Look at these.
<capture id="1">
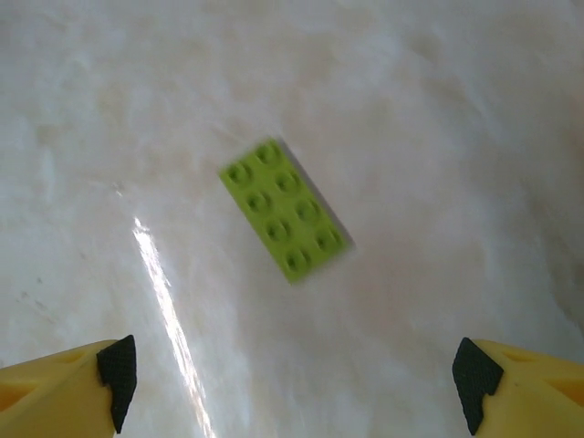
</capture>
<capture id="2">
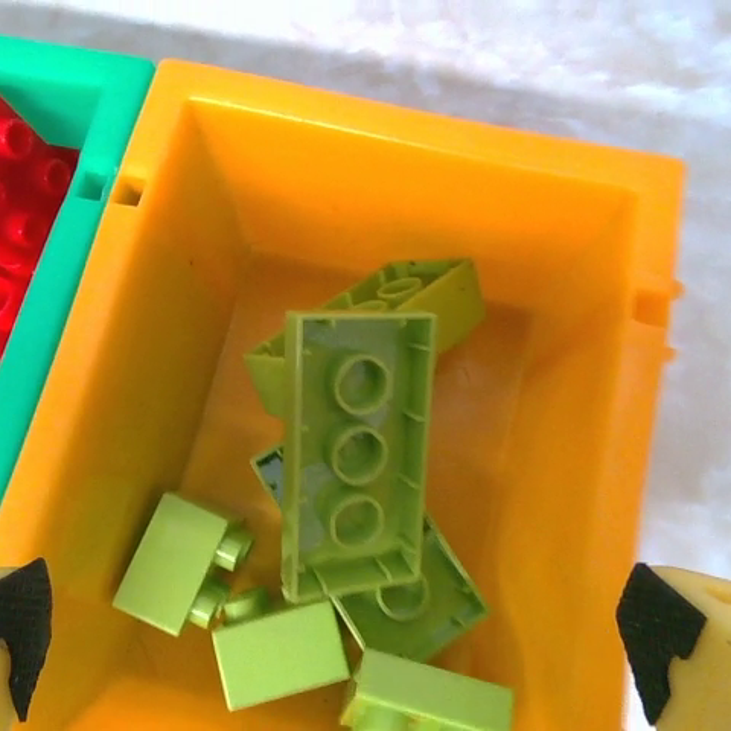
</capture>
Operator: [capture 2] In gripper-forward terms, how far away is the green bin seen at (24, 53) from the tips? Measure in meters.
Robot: 0.093 m
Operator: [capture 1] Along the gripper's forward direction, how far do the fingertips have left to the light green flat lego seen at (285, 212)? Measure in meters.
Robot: 0.083 m
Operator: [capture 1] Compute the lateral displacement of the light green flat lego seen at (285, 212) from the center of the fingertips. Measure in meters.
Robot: 0.003 m to the left
